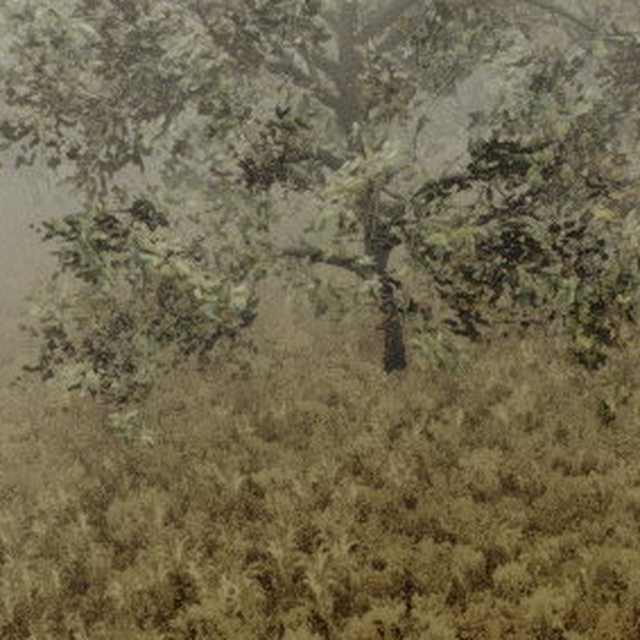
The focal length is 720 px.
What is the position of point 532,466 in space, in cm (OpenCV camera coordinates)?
(263, 182, 881)

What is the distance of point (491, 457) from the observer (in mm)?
9409

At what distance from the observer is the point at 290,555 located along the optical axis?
762 centimetres

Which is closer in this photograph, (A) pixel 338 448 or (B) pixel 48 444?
(A) pixel 338 448

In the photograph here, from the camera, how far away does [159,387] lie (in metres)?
13.9

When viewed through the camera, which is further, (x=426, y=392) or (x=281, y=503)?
(x=426, y=392)

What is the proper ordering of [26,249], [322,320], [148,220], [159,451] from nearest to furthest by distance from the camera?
[148,220]
[159,451]
[322,320]
[26,249]

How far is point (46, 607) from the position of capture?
800 cm

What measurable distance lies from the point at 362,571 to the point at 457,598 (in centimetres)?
104

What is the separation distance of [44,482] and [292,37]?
710cm

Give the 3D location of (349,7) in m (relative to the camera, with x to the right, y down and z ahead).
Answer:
(0.44, -4.49, 10.44)

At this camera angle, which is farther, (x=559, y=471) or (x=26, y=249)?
(x=26, y=249)

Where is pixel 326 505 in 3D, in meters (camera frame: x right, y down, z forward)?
(0.11, 2.40, 9.35)

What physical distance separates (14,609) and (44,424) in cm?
431

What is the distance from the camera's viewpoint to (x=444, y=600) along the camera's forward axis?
730cm

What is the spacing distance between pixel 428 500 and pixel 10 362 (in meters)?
10.8

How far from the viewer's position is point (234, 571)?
7666mm

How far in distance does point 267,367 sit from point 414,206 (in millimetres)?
5723

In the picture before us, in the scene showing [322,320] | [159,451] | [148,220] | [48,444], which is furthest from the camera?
[322,320]

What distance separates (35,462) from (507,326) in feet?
25.9

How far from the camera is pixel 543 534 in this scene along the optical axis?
825 cm

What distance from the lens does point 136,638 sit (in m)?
7.60

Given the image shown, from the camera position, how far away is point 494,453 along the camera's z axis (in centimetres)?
942
